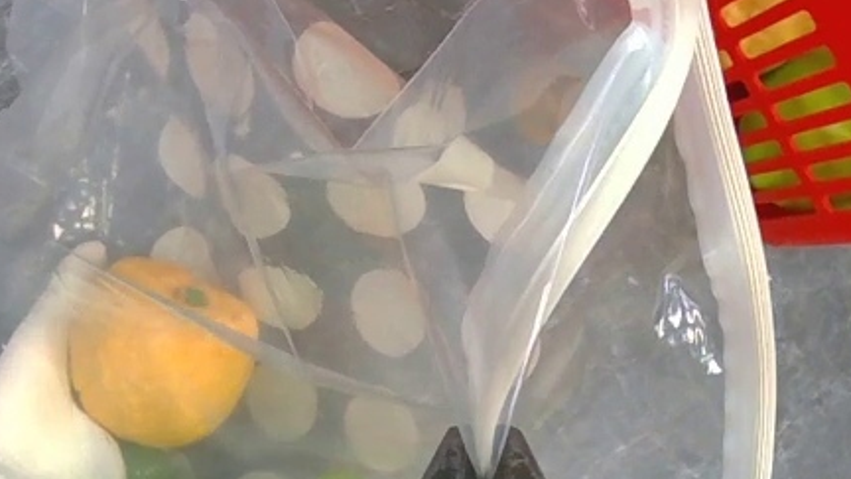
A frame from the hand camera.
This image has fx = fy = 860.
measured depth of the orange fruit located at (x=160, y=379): 28.0 cm.
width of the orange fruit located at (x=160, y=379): 6.0 cm.
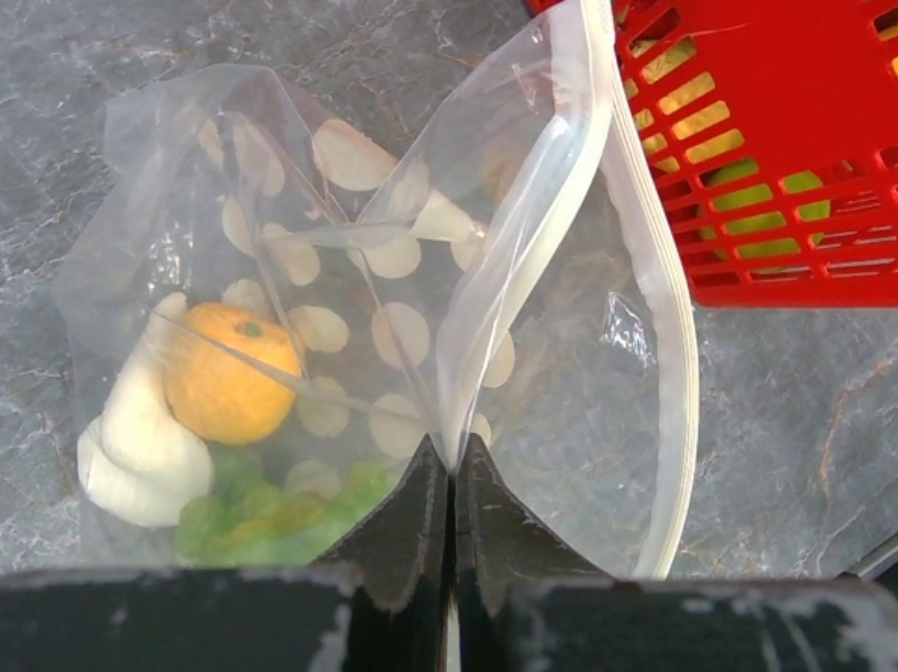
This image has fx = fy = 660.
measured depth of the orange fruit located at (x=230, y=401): 28.2 cm.
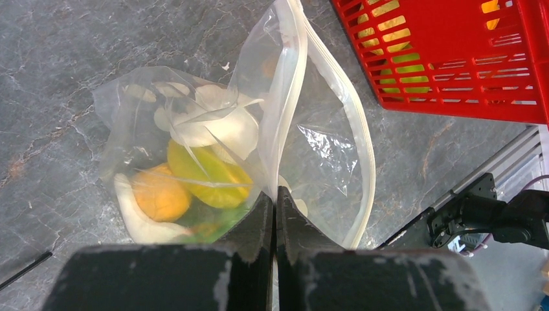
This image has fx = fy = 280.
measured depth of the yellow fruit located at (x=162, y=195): 28.8 cm.
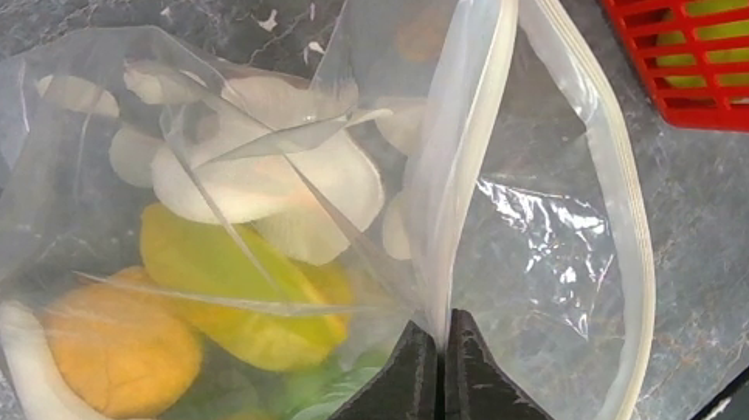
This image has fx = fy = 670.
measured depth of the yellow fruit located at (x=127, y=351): 27.2 cm.
